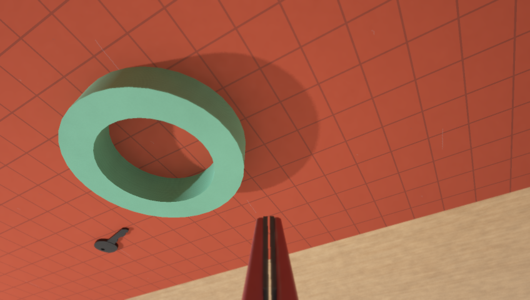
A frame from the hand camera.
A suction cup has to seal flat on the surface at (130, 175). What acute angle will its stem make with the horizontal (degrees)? Approx. 0°
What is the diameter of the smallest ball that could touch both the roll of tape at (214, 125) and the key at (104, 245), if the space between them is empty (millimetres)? Approx. 66 mm
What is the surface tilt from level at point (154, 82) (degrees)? Approx. 90°
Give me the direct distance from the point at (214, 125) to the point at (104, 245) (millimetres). Approx. 216 mm
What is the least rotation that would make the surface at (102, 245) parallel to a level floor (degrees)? Approx. 1°
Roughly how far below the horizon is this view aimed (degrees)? Approx. 48°
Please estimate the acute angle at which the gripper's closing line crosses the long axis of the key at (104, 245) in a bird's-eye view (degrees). Approx. 43°
